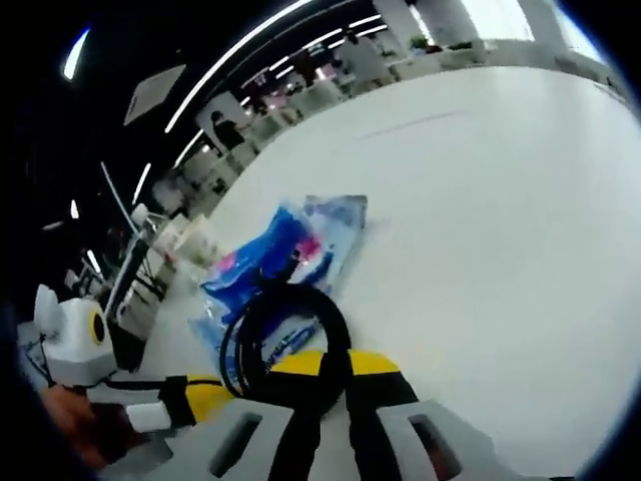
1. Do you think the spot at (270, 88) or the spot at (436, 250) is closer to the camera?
The spot at (436, 250)
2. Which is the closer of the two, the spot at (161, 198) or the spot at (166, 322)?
The spot at (166, 322)
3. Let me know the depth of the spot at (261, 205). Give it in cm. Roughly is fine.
39 centimetres
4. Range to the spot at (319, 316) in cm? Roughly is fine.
14 centimetres
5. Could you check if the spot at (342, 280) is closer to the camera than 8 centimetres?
No
